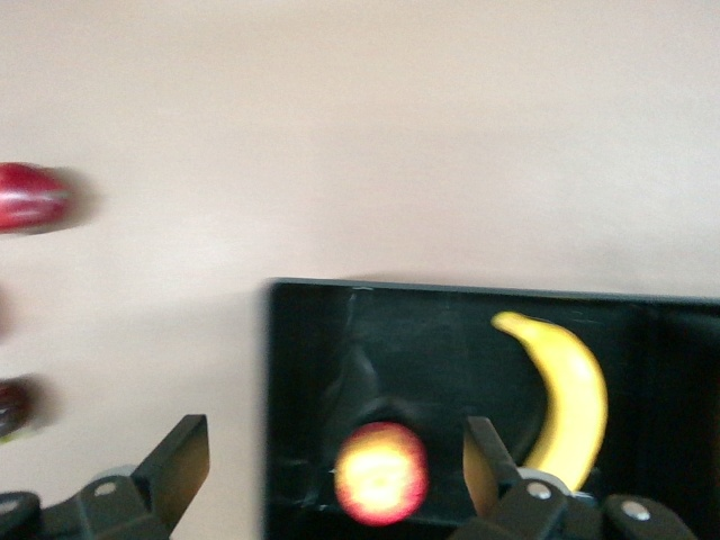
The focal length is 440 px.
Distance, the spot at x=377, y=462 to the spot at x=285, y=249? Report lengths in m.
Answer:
About 0.201 metres.
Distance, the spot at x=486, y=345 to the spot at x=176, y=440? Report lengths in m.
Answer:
About 0.303 metres.
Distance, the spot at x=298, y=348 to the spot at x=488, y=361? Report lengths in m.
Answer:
About 0.170 metres.
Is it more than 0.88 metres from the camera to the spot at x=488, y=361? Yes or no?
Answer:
No.
